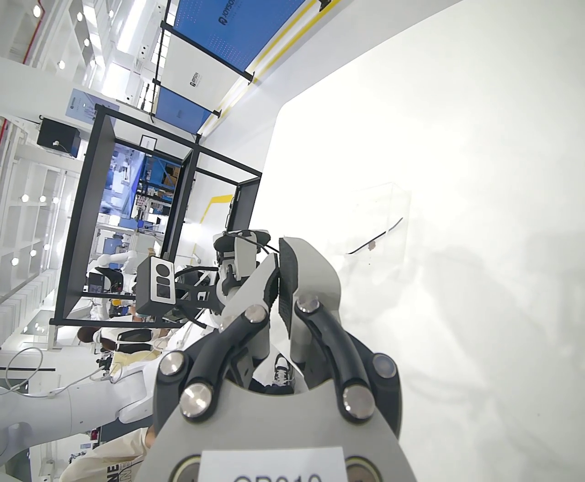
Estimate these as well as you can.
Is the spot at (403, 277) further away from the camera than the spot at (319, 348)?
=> yes
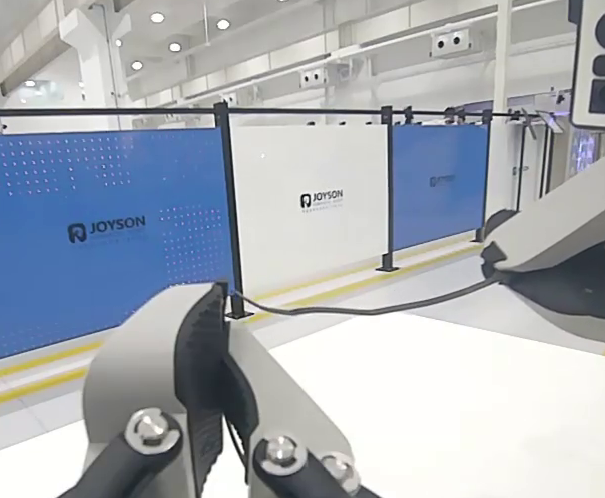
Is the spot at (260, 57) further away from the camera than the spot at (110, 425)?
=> yes
